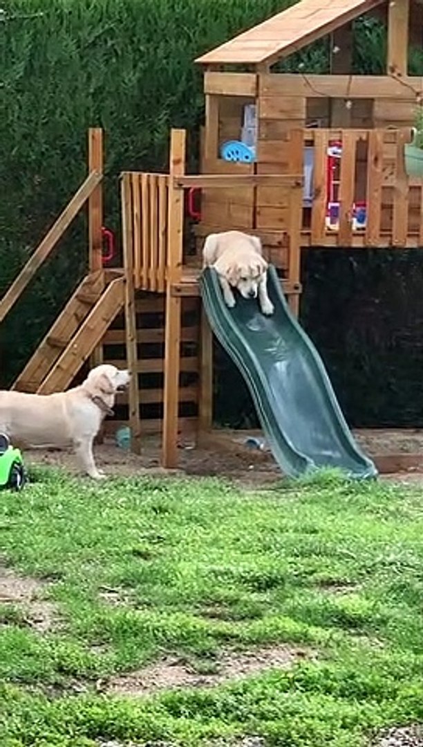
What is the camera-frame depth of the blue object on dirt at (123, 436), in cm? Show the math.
Edge pixels: (123, 426), (123, 449)
True span across the view ≈ 16.9 cm
Span in pixels = 449 − 426 = 23 px
Focal length ≈ 1660 px
Distance = focal length × true span ÷ span in pixels = 1660 × 16.9 ÷ 23 = 1219.7 cm
